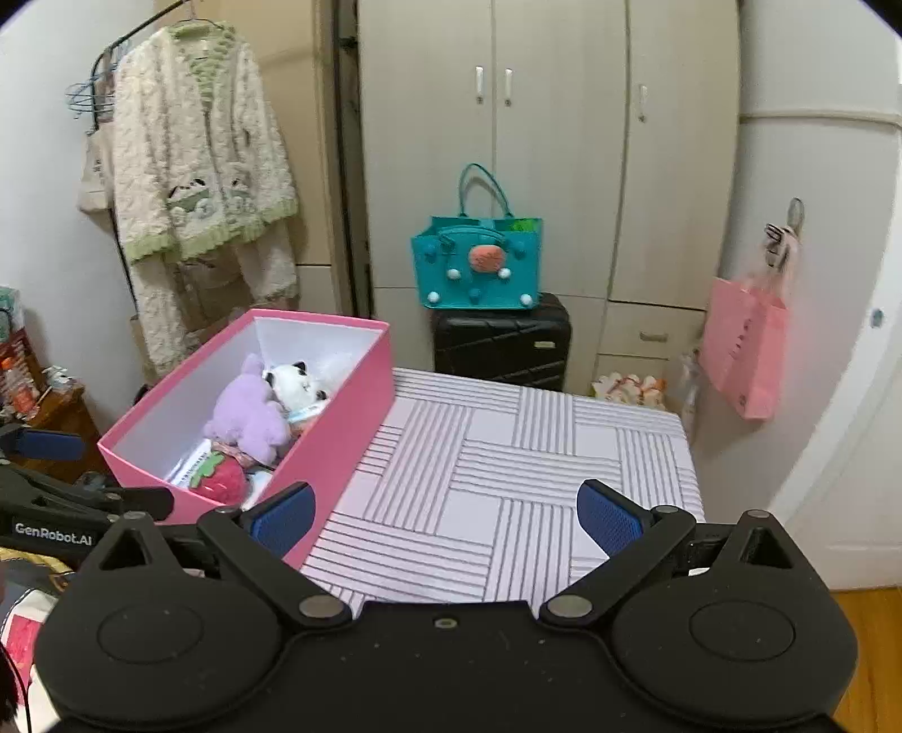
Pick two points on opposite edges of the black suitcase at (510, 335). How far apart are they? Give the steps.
Actual span ≈ 35.3 cm
Endpoints: (431, 323), (568, 344)
Span in the image = sqrt((568 - 431)^2 + (344 - 323)^2) = 139 px
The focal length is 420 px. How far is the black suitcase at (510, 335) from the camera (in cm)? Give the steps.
Distance from the camera = focal length * actual span / span in the image = 420 * 35.3 / 139 = 106.7 cm
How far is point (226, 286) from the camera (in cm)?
138.1
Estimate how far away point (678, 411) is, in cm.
119.4
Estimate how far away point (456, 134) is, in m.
0.957
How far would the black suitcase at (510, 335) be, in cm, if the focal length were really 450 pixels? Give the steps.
Distance from the camera = focal length * actual span / span in the image = 450 * 35.3 / 139 = 114.3 cm
